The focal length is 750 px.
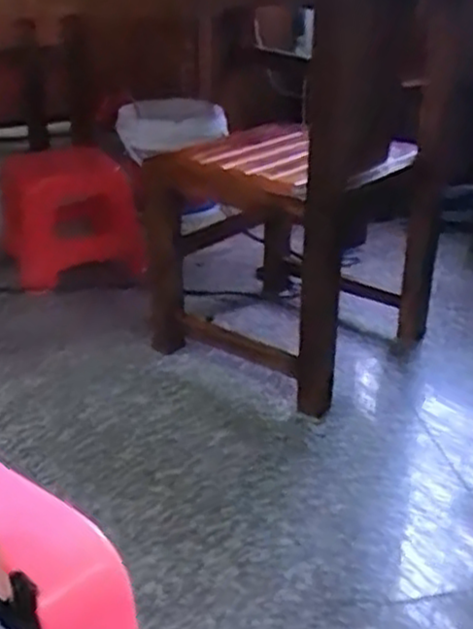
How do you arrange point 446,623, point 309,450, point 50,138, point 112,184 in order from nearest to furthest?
point 446,623
point 309,450
point 112,184
point 50,138

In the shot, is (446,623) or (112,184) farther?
(112,184)

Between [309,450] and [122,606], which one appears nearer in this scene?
[122,606]

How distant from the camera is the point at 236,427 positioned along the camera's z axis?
4.263 feet

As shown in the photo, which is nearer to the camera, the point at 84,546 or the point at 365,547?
the point at 84,546

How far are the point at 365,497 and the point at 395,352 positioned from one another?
1.464ft

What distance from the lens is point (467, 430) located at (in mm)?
1298

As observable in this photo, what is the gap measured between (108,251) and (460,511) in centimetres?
119.6

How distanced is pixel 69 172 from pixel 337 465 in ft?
4.026

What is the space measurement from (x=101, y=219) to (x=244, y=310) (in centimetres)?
54.4

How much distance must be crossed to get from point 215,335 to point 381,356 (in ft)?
1.130

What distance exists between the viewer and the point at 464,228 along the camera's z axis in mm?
2036

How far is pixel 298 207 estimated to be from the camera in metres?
1.177

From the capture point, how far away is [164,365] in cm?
152.2

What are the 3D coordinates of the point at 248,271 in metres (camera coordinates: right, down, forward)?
(0.029, -0.105, 1.835)

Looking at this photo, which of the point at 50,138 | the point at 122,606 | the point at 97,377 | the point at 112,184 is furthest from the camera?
the point at 50,138

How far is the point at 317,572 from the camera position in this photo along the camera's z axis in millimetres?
1004

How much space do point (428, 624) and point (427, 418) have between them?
41.8 centimetres

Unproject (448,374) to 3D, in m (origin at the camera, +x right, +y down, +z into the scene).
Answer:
(0.427, 0.121, 1.505)

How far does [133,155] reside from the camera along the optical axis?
2061 millimetres

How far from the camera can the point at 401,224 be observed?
2010 mm

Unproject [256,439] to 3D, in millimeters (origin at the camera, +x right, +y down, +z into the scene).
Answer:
(34, 209, 1264)

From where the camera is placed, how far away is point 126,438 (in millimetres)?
1311
